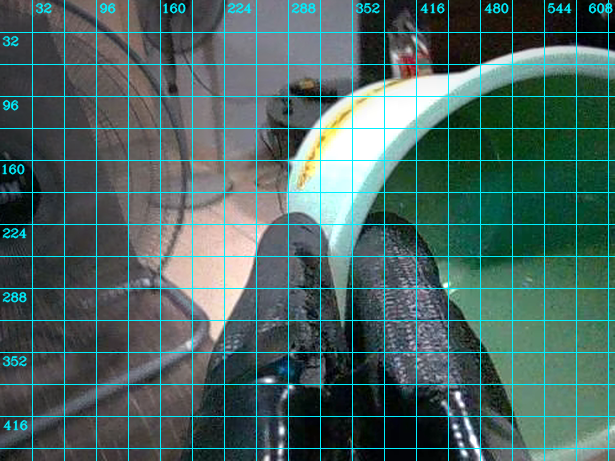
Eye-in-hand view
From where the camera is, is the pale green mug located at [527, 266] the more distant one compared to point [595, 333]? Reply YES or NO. YES
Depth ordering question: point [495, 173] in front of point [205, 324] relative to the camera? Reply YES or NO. YES
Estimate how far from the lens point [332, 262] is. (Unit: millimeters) roughly 83 mm
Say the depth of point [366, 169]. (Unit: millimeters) roughly 81 mm
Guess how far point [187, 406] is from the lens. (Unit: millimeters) roughly 676 mm
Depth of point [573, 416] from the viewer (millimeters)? roughly 108 mm
